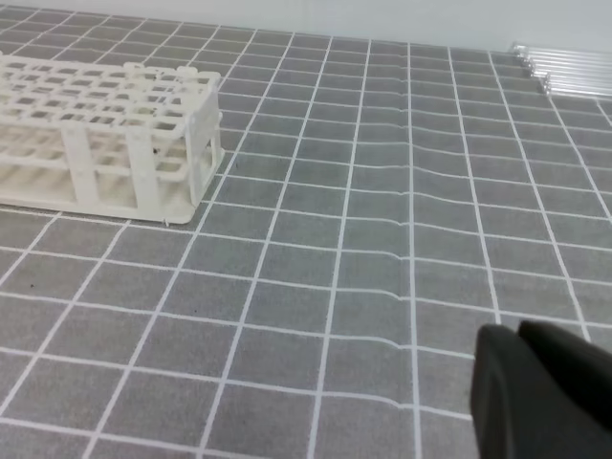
### Pixel (130,262) vs pixel (174,419), which is nearer the lens?
Pixel (174,419)

### Find the depth of pixel (584,183). Roughly is fine.
449 mm

### Depth comparison between pixel (316,156) and pixel (128,363): which is farther?
Pixel (316,156)

